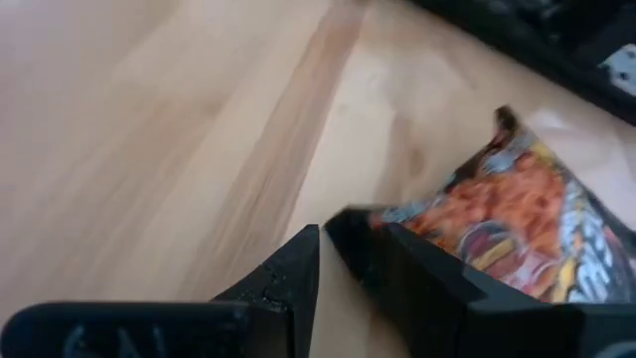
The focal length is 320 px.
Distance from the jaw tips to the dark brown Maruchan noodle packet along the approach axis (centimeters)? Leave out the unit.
1.4
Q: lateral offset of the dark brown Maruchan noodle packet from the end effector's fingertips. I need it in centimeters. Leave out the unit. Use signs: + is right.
+6.4
